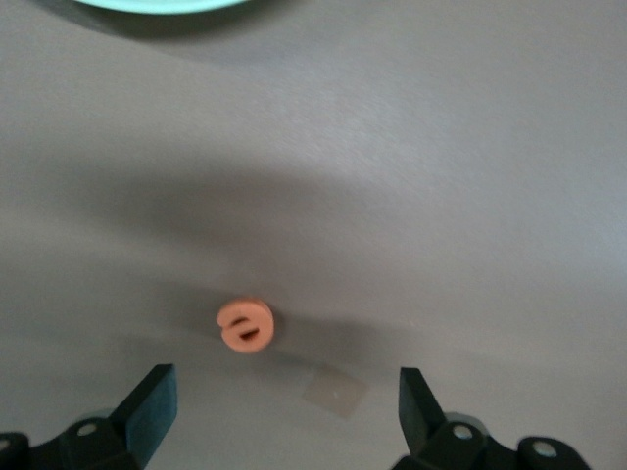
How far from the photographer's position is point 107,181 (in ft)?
0.564

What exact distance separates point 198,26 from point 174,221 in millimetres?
86

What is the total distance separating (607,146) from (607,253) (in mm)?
55

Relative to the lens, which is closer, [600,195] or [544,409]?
[600,195]

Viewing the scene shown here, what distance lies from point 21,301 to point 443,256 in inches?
8.12

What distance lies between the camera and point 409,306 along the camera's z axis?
0.194m

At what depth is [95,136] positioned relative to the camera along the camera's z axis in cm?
16.8

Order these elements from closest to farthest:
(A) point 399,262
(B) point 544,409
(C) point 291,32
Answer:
1. (C) point 291,32
2. (A) point 399,262
3. (B) point 544,409

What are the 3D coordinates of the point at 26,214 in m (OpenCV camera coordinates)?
(-0.133, -0.010, 0.172)

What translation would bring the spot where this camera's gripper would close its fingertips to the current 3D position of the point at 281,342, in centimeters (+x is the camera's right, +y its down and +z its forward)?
(-0.7, -0.6, 2.9)

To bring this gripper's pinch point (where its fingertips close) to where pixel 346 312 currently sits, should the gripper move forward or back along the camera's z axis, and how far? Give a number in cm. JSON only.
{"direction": "forward", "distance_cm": 2.8}

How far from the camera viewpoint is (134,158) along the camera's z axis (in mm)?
171

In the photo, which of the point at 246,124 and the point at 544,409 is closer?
the point at 246,124

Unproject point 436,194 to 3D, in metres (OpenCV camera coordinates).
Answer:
(0.058, -0.020, 0.183)

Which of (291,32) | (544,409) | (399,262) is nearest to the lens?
(291,32)

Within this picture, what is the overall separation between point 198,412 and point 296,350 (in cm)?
6.2

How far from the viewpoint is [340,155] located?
176 mm

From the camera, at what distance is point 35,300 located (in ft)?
0.591

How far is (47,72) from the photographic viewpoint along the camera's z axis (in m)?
0.162

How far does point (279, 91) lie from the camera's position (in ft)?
0.556

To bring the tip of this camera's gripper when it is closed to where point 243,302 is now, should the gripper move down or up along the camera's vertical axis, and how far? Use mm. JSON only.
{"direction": "up", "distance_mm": 28}

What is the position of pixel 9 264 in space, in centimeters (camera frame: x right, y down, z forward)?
(-14.4, 1.3, 17.6)

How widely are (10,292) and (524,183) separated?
0.254 metres

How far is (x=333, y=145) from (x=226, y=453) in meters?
0.172

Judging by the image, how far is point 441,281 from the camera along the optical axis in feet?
0.630

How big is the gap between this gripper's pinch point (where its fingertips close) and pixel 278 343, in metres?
0.031

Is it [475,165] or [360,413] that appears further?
[360,413]
